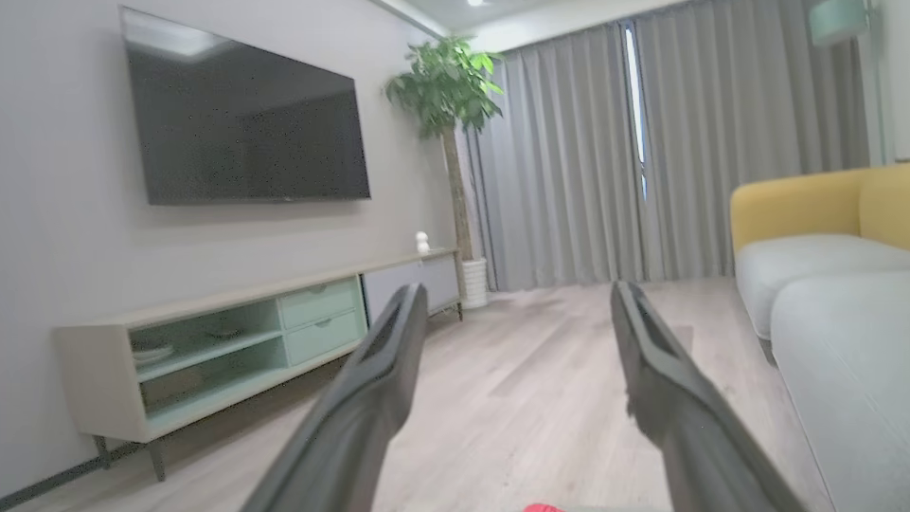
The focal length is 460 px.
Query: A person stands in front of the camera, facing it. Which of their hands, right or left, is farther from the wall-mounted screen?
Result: left
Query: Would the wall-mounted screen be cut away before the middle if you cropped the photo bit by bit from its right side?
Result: no
